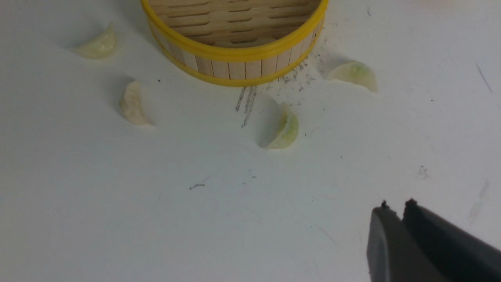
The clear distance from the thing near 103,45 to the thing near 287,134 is 22.1 centimeters.
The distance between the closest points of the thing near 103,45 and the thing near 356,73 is 26.8 centimeters.
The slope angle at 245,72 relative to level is 89 deg.
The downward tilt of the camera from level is 69 deg.
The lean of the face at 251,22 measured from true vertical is 88 deg.
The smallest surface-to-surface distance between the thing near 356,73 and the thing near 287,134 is 6.3 centimeters.
